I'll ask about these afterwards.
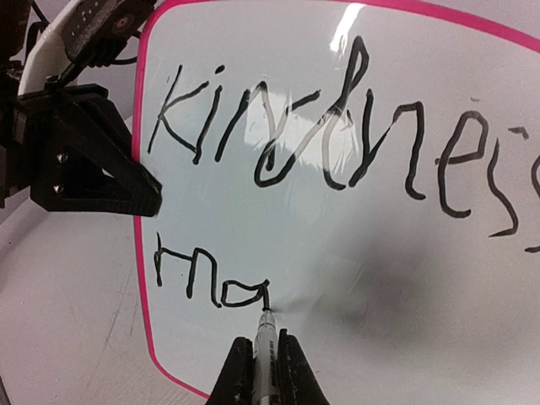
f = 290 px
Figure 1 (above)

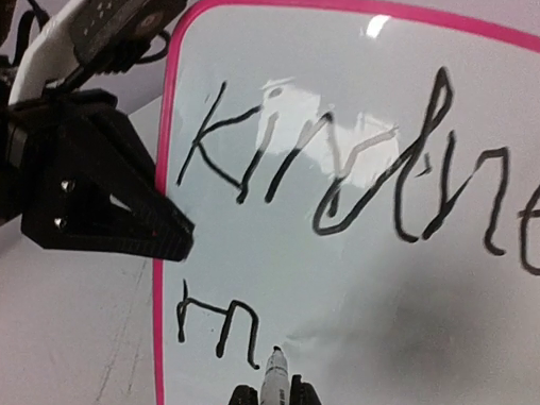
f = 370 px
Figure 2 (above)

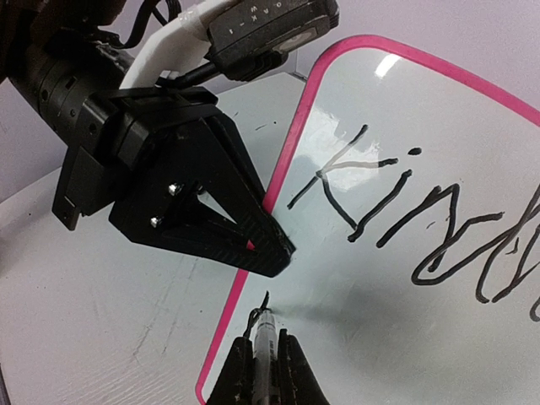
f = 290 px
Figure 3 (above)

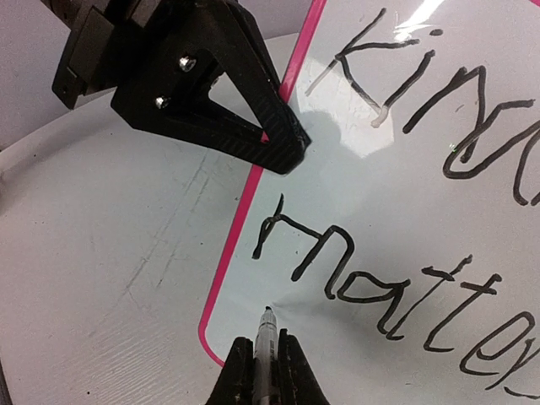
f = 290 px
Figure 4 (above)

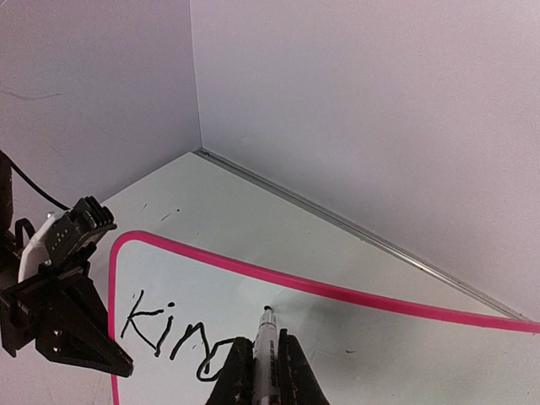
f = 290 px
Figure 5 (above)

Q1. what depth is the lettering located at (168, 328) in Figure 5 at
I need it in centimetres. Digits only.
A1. 17

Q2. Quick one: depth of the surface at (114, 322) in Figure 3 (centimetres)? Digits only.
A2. 27

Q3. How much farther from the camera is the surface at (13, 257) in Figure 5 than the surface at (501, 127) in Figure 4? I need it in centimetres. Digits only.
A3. 10

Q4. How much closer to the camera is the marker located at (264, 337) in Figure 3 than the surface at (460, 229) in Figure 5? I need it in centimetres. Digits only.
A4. 32

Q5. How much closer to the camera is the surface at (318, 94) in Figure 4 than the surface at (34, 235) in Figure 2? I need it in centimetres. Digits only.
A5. 4

